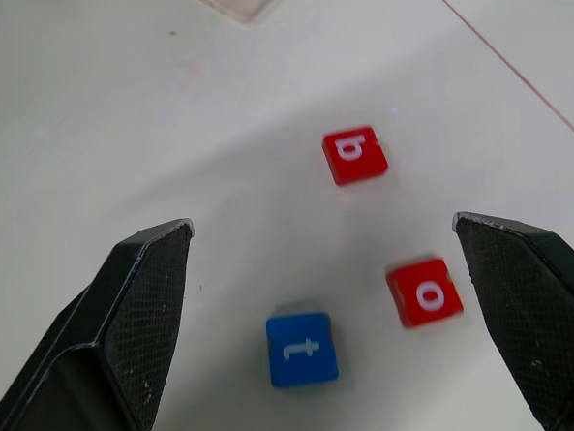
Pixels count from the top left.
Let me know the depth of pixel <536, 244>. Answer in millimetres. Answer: 73
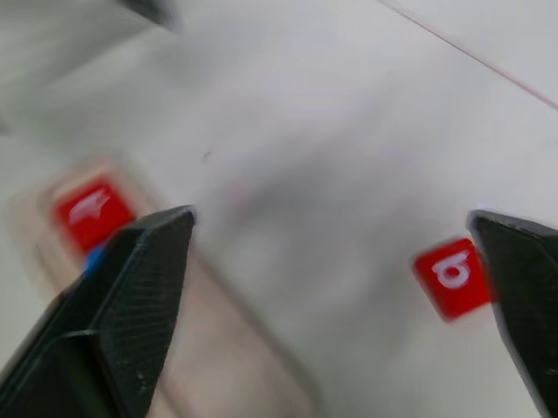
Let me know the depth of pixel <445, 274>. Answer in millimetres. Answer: 178
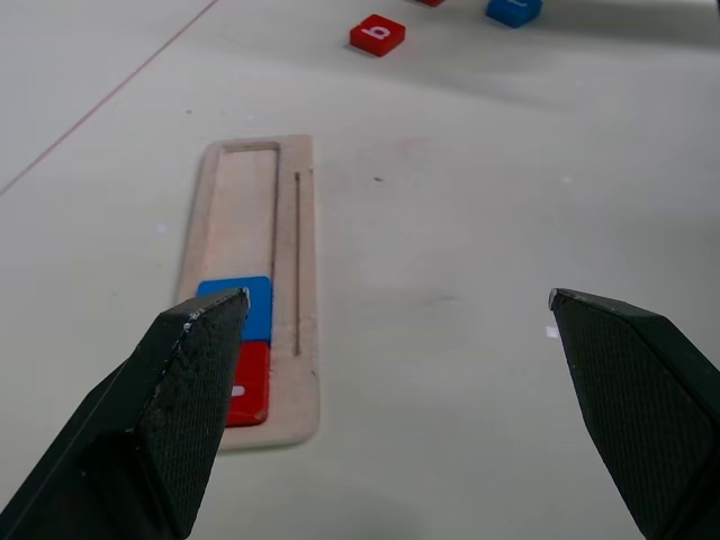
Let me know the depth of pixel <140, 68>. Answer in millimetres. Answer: 293
